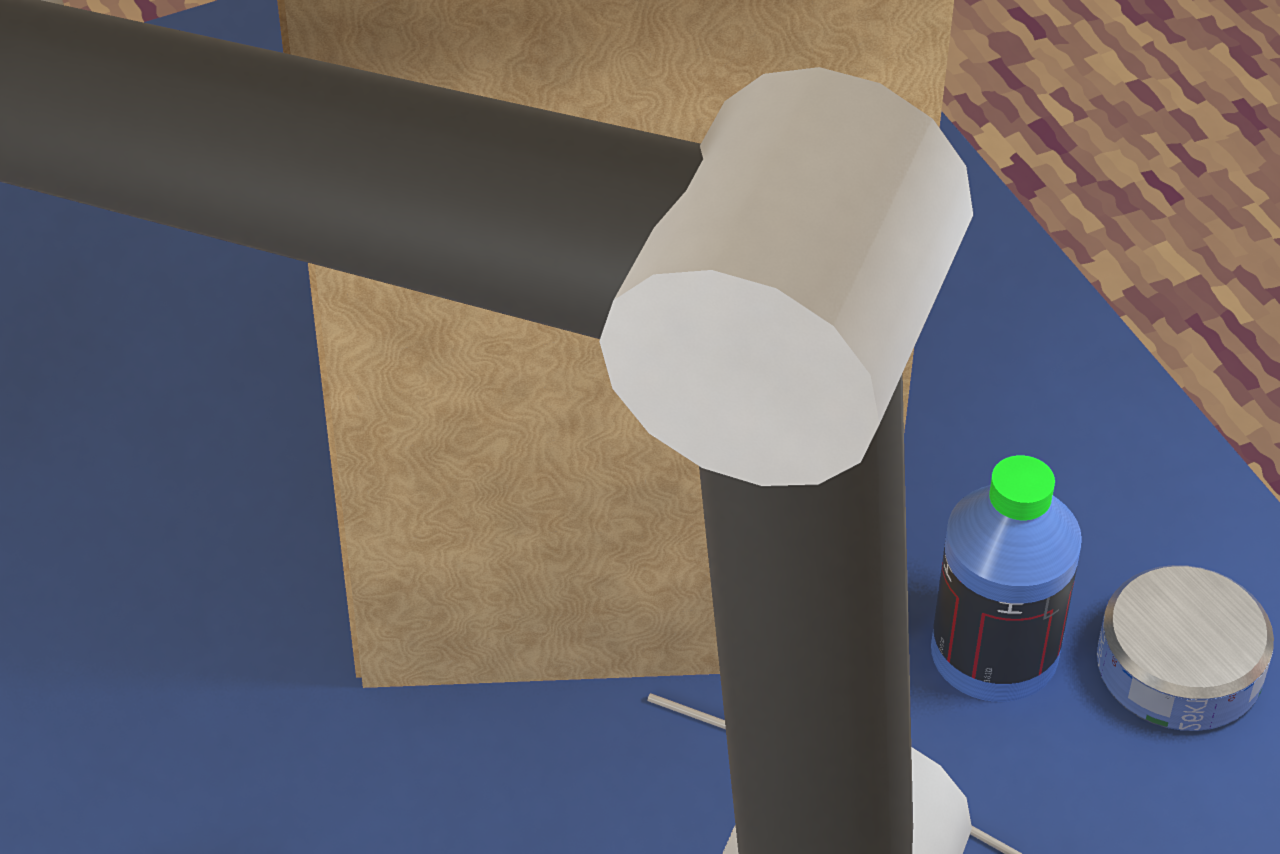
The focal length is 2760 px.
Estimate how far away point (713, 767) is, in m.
1.37
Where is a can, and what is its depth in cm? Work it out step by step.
Location: (1184, 647)
Edges: (1102, 624), (1266, 671)
Size in pixels = √((1266 − 1102)² + (671 − 624)²) = 171 px
True size ≈ 8.4 cm
Depth = focal length × true size ÷ size in pixels = 2760 × 8.4 ÷ 171 = 135.6 cm
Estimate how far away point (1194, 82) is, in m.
2.85
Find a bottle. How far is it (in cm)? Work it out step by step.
Location: (1006, 584)
Edges: (941, 568), (1072, 588)
Size in pixels = √((1072 − 941)² + (588 − 568)²) = 133 px
True size ≈ 6.4 cm
Depth = focal length × true size ÷ size in pixels = 2760 × 6.4 ÷ 133 = 132.8 cm
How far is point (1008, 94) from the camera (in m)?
2.84
